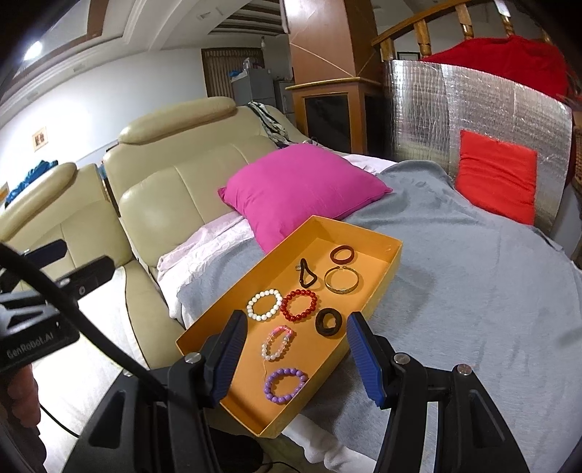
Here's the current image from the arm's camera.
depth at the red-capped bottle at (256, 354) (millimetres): no red-capped bottle in view
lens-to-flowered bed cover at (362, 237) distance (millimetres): flowered bed cover not found
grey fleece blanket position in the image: (473, 291)
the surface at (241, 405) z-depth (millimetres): 259
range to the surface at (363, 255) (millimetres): 432
